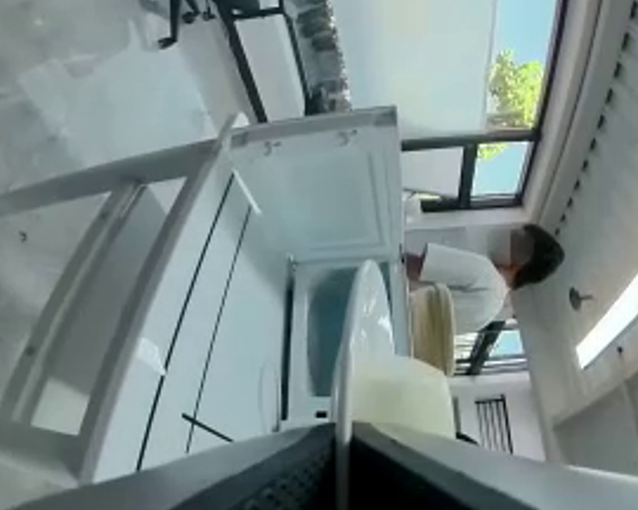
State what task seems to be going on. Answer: Moving a dish near an open white appliance
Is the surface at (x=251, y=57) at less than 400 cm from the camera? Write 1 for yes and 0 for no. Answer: 1
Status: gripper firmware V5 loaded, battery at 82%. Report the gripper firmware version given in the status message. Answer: V5
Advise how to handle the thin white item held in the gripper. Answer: Grip the plate securely by its rim without squeezing too hard, and set it down gently.
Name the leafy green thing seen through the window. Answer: A tree
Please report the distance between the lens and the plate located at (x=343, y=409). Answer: about 10.3 cm
